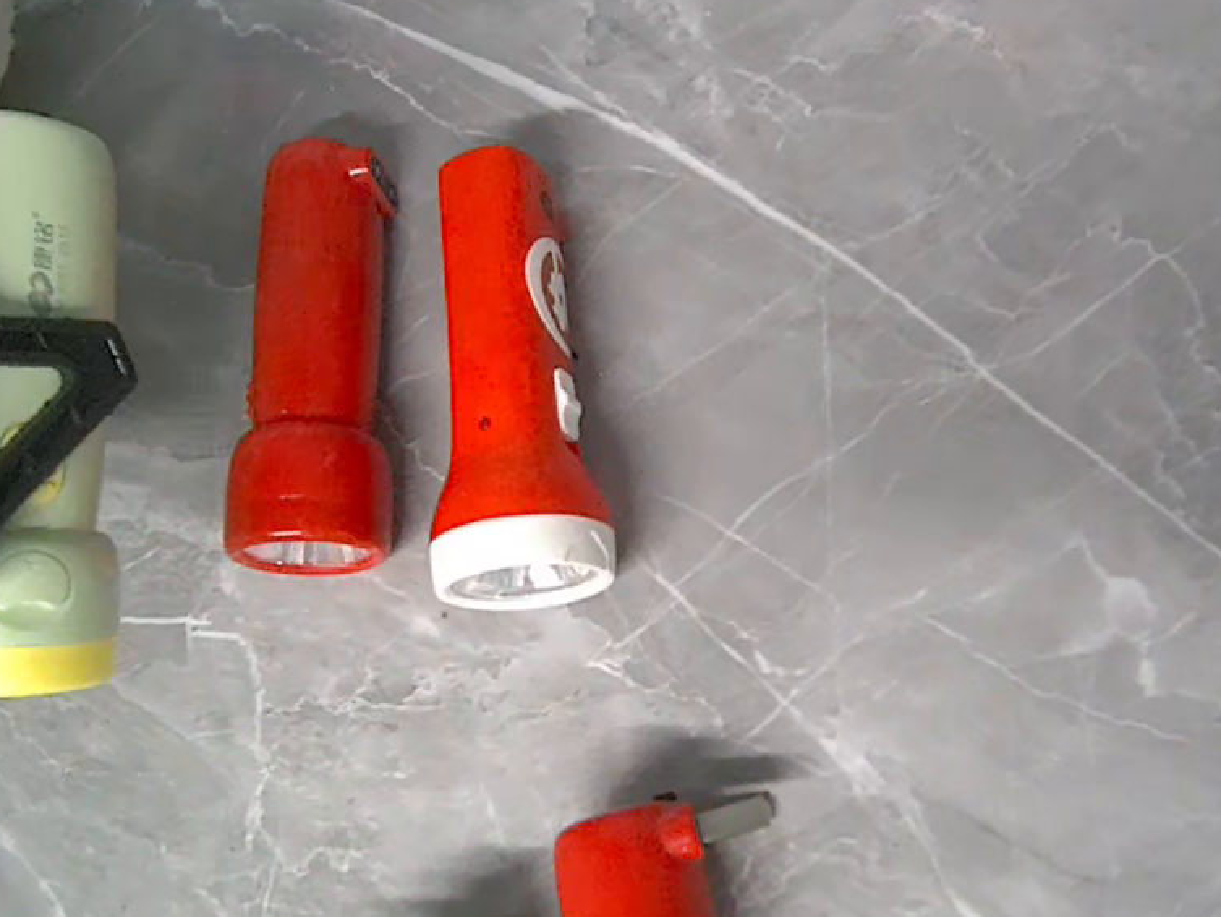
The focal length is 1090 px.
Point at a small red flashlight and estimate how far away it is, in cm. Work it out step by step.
Pixel: (519, 545)
Opposite edges: (523, 153), (523, 608)
Size in pixels = 608 - 153 = 455 px
Physical size ≈ 11.8 cm
Distance from the camera = focal length · physical size / size in pixels = 1090 · 11.8 / 455 = 28.3 cm
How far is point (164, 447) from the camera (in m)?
0.372
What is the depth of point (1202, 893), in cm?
23.8
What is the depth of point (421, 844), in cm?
30.9
